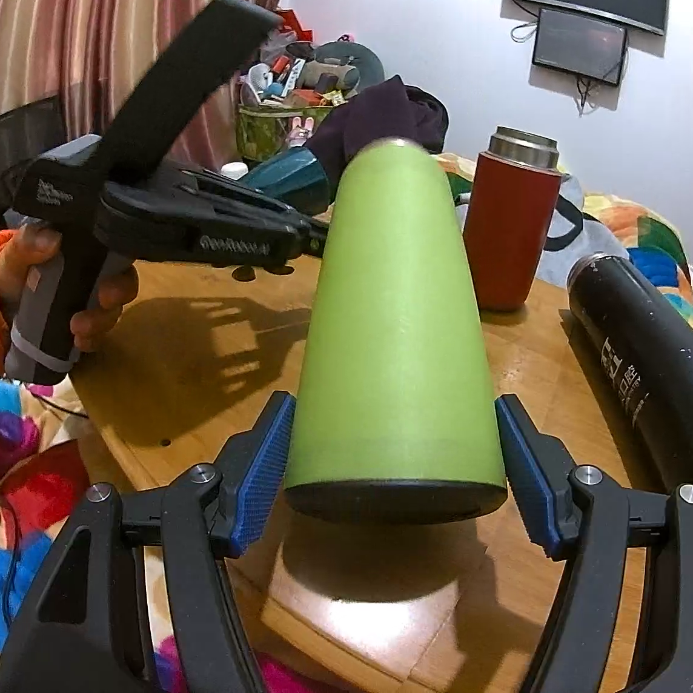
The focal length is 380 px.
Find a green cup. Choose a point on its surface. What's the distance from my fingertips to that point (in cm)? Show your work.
Where the fingertips would meet: pixel (393, 410), depth ≈ 12.9 cm
Green cup: pixel (394, 437), depth ≈ 8.4 cm
Forward = object depth − fingertip depth = 8.4 − 12.9 = -4.5 cm
Right of the fingertips ≈ 0.0 cm
Down from the fingertips ≈ -0.6 cm
Total distance = √(forward² + right² + down²) = √((-4.5)² + 0.0² + (-0.6)²) = 4.5 cm
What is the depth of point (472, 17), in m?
1.37
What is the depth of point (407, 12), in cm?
148.9
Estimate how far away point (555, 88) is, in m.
1.36
